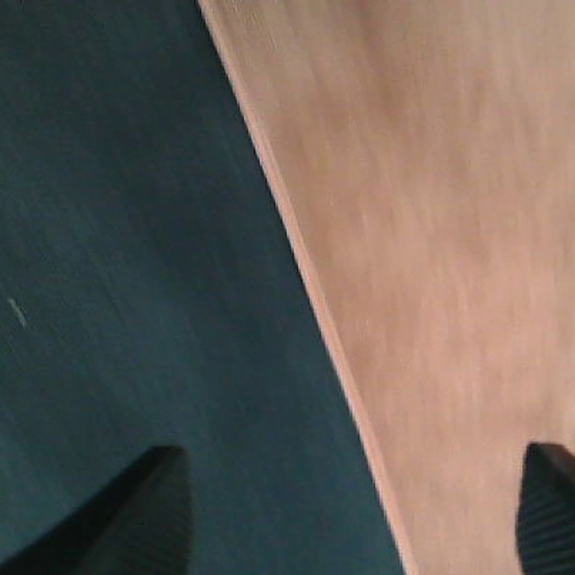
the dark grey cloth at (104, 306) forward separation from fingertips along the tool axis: 116mm
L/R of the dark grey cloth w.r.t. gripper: Left
